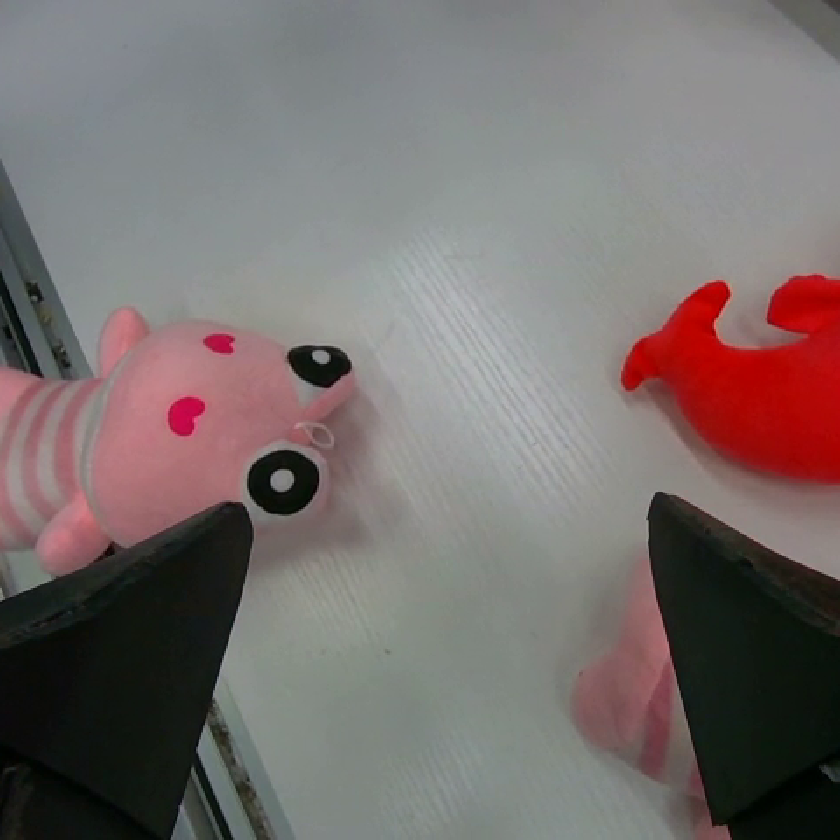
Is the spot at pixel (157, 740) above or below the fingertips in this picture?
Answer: The spot at pixel (157, 740) appears below the fingertips in the picture.
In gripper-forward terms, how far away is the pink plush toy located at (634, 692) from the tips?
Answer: The pink plush toy located at (634, 692): 0.2 inches.
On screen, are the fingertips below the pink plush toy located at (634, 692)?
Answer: Nope.
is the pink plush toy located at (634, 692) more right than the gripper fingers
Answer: Yep
